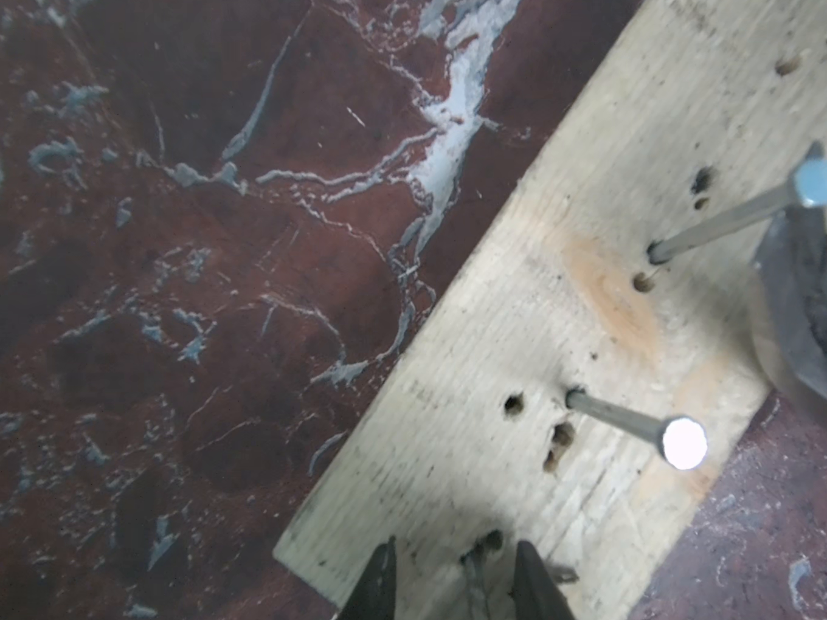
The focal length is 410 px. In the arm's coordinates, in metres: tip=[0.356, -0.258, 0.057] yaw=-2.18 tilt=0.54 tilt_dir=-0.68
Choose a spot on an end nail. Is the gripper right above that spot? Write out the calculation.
End nail: pixel (479, 601)
Going straight down, the gripper lands at: (454, 551)
Offset right in the picture ~ 0.005 m
Offset up in the picture ~ -0.004 m
Picture right, in the arm's axes = (cos(yaw), sin(yaw)) = (cos(-2.18), sin(-2.18)) = (-0.572, -0.820)
Picture up, in the arm's axes = (-sin(yaw), cos(yaw)) = (0.820, -0.572)
Move = offset right * picture right + offset up * picture up = 0.005 * (-0.572, -0.820) + (-0.004) * (0.820, -0.572) = (-0.006, -0.002) m
Target = tip + move = (0.356, -0.258) + (-0.006, -0.002) = (0.350, -0.260) m
Distance to move = sqrt((-0.006)**2 + (-0.002)**2) = 0.006 m
Lined up (within 0.02 m)? 0.006 < 0.02, so yes
